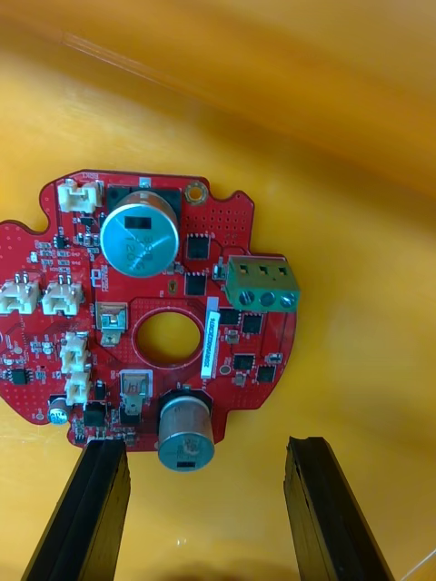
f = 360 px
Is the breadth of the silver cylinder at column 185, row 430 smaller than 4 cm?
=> Yes
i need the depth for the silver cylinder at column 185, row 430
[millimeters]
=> 100 mm
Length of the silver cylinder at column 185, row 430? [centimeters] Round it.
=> 2 cm
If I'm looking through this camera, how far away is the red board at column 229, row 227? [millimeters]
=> 94 mm
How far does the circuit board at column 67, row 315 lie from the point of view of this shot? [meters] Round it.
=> 0.10 m
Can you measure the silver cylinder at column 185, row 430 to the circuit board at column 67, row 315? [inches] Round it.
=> 2 in
